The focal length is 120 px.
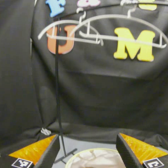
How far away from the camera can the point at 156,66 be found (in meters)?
0.443

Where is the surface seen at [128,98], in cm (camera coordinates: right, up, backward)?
(21.8, -7.8, -52.0)

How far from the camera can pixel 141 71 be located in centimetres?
47.3

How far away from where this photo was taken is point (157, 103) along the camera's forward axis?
48.1 centimetres

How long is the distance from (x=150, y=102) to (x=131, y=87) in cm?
13.7

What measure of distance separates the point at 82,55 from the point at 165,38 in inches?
16.54

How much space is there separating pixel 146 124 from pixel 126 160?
1.809 ft

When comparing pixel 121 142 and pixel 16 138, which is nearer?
pixel 121 142

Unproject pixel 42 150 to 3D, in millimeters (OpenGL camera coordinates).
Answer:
(-45, -79, -97)

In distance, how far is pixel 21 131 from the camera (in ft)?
1.674

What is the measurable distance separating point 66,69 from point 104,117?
358 millimetres

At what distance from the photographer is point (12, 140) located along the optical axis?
1.532ft

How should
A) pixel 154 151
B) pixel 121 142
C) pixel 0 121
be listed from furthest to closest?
pixel 0 121 > pixel 121 142 > pixel 154 151

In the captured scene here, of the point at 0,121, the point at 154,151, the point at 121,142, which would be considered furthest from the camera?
the point at 0,121

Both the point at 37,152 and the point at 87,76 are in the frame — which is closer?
the point at 37,152

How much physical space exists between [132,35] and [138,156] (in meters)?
0.526

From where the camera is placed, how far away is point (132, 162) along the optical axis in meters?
0.074

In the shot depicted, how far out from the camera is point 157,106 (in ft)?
1.586

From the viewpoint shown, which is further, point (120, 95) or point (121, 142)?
point (120, 95)

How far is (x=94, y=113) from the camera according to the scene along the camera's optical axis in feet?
1.943

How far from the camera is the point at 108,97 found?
54.8 centimetres

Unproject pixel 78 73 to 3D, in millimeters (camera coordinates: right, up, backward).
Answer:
(-29, 57, -566)

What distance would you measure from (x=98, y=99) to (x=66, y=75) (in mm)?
216
